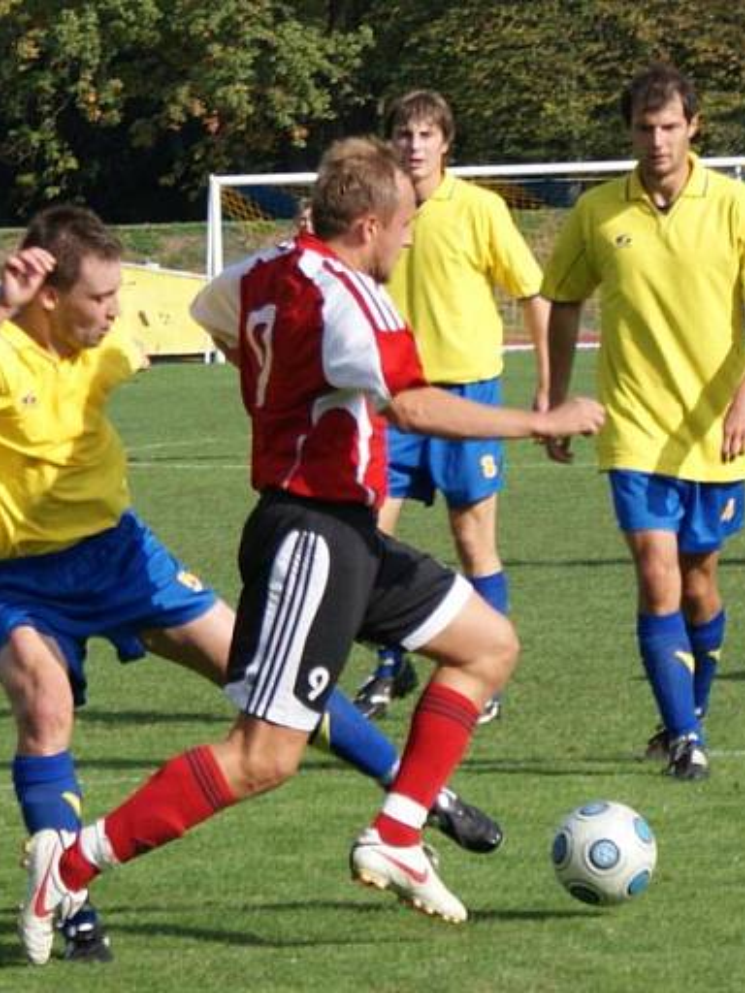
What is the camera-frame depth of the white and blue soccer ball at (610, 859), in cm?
1246.9
